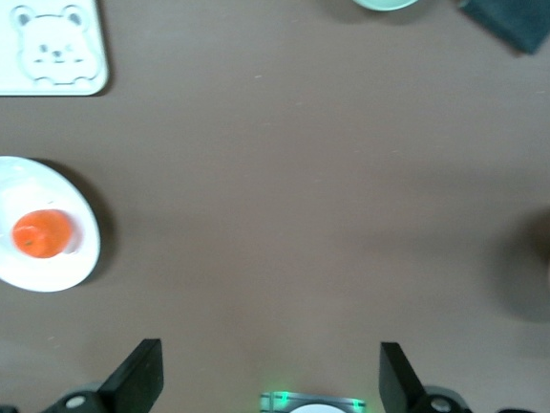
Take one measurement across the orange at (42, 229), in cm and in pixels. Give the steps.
Physical span ≈ 7.1 cm
Edge pixels: (42, 210), (42, 257)
Span in pixels = 257 − 210 = 47 px
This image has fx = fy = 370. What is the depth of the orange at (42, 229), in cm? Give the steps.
Depth = focal length × physical span ÷ span in pixels = 370 × 7.1 ÷ 47 = 55.9 cm
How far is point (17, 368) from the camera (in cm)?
71.5
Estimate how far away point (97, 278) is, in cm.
63.1
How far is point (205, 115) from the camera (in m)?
0.521
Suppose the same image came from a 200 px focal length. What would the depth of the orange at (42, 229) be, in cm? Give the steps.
Depth = focal length × physical span ÷ span in pixels = 200 × 7.1 ÷ 47 = 30.2 cm
